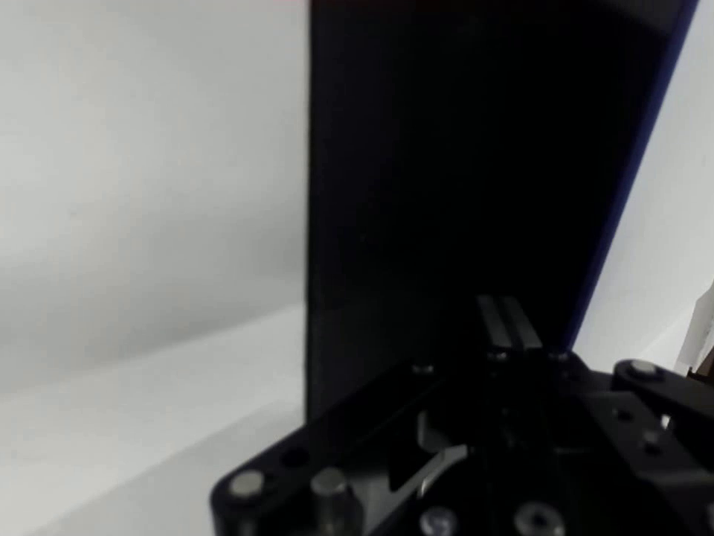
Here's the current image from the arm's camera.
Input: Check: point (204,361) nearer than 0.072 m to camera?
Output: no
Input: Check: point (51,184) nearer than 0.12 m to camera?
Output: yes
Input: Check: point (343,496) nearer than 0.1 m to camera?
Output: yes
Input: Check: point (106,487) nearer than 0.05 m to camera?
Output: no
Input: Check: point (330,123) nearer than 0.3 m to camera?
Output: yes
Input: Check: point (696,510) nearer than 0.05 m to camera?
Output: no
